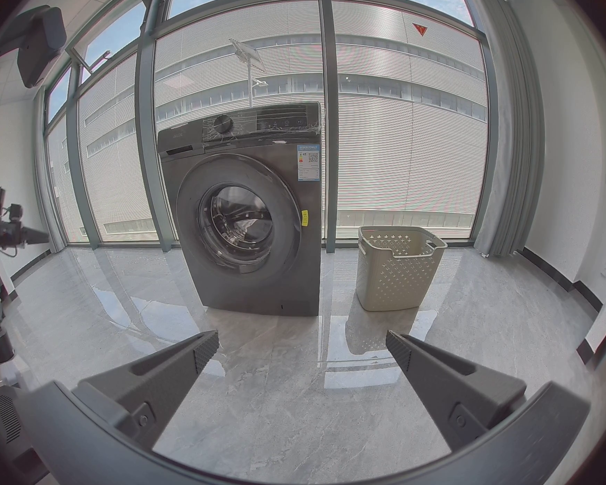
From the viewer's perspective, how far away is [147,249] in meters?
1.48

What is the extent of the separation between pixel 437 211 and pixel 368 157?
776 millimetres

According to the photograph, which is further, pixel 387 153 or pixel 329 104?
pixel 387 153

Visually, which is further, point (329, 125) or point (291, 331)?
point (329, 125)

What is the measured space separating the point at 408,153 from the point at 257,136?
1.14 metres

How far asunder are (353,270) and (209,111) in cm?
152.6

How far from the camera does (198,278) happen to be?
0.74m

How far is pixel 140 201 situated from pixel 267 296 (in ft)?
5.53

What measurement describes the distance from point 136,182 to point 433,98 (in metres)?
2.59

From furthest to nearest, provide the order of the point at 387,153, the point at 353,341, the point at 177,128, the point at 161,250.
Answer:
the point at 161,250, the point at 387,153, the point at 353,341, the point at 177,128

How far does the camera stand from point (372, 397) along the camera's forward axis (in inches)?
18.00

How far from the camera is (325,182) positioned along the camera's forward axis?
1.19m

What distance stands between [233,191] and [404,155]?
1.20m

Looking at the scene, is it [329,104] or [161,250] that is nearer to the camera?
[329,104]

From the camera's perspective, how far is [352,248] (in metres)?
1.43

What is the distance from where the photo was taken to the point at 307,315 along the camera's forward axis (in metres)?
0.79

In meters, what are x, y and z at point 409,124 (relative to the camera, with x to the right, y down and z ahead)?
(0.754, -0.827, 1.014)

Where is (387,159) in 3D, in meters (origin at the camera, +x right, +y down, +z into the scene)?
(0.604, -0.588, 1.148)

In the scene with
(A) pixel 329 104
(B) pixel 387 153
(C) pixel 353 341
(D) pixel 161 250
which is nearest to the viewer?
(C) pixel 353 341

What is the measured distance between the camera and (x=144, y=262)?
1245 millimetres

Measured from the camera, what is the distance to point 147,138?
1.04 metres

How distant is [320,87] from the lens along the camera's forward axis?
3.162ft

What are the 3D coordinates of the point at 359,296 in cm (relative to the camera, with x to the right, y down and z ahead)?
(28.8, 27.6, 88.3)
